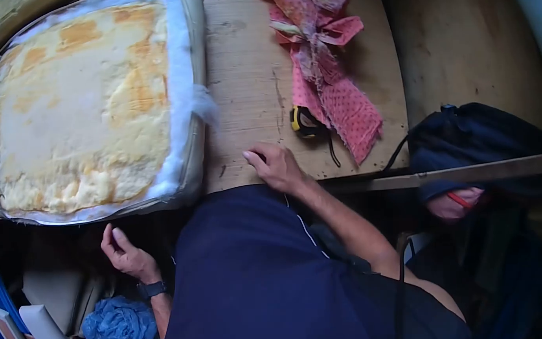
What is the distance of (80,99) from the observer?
349 millimetres

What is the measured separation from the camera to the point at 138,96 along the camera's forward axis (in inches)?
14.87

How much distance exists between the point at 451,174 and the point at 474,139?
0.101m

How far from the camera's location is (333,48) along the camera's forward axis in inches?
20.38

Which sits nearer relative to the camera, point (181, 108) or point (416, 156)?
point (181, 108)

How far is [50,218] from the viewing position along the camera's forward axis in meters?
0.354

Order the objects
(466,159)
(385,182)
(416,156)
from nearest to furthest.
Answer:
(466,159) < (416,156) < (385,182)

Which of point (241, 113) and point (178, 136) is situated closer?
point (178, 136)

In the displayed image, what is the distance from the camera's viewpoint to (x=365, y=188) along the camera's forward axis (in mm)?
710

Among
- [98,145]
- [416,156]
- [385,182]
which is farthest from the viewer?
[385,182]

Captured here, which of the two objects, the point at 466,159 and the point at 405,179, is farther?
the point at 405,179

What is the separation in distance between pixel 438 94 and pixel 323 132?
1.462ft

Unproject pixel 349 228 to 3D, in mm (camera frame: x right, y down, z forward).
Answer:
(147, 107, 423)

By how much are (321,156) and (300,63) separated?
0.773 ft

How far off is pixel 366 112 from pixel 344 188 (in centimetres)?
27.0

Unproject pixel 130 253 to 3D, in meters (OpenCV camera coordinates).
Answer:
(-0.260, 0.156, 0.374)

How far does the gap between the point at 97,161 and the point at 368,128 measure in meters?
0.635

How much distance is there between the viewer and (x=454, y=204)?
43.2 centimetres

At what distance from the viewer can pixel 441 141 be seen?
47.3cm

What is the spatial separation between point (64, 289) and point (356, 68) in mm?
2061

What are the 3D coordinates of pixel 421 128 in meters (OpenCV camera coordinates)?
(0.398, -0.110, 0.542)

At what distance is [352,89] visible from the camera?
58.2 centimetres

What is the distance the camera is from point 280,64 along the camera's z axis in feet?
1.818
